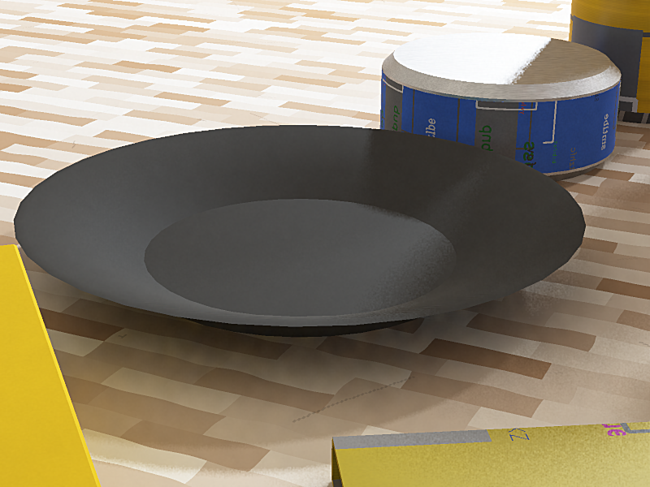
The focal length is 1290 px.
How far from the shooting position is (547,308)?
0.347 m

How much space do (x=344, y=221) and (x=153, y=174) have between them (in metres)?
0.063

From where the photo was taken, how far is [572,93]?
430 mm

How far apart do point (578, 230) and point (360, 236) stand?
2.63 inches

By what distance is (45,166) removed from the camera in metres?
0.453

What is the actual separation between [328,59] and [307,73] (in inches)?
1.09

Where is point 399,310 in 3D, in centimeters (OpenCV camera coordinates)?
(1.8, 1.6, 31.2)

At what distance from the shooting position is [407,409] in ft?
0.968

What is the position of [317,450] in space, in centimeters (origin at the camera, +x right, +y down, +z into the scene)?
(-0.2, 4.4, 27.8)

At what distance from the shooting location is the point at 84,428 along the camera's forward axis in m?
0.286

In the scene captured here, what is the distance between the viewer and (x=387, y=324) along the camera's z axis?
330mm

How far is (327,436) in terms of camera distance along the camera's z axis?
0.284 m

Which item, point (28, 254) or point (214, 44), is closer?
point (28, 254)

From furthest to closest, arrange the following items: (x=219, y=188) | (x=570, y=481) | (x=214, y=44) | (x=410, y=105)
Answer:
(x=214, y=44), (x=410, y=105), (x=219, y=188), (x=570, y=481)

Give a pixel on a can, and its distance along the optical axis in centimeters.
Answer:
[507, 97], 42.5 centimeters

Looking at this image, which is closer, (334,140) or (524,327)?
(524,327)

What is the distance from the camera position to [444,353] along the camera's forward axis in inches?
12.66

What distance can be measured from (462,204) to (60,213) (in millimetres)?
120
